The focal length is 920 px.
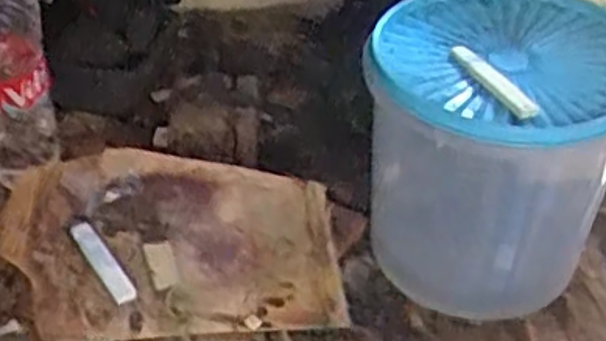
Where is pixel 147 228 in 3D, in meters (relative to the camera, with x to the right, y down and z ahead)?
(-0.114, 0.042, 0.675)

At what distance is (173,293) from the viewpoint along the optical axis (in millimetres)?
627

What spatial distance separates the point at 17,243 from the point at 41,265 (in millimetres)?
34

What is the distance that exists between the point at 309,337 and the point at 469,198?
0.188 metres

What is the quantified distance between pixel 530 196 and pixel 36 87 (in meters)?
0.411

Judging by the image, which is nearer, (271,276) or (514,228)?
(271,276)

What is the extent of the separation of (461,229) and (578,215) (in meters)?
0.093

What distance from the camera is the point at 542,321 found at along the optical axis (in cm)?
69.4

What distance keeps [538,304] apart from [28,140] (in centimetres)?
44.5

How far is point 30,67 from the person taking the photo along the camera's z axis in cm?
74.5

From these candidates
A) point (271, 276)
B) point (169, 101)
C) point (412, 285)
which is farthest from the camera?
point (169, 101)

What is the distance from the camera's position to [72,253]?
2.175ft

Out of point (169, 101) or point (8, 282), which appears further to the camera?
point (169, 101)

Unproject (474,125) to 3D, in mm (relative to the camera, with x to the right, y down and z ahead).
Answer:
(109, -29, 584)

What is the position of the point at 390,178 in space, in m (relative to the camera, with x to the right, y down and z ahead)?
(0.072, 0.006, 0.752)

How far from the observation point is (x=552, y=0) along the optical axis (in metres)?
0.677

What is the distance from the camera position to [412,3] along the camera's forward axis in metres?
0.685

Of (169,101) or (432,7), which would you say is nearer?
(432,7)

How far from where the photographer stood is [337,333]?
2.210 feet

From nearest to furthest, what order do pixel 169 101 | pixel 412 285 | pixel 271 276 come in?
pixel 271 276 < pixel 412 285 < pixel 169 101

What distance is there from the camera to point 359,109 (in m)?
0.854

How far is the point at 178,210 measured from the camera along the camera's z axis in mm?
693

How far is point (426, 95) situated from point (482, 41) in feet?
0.293
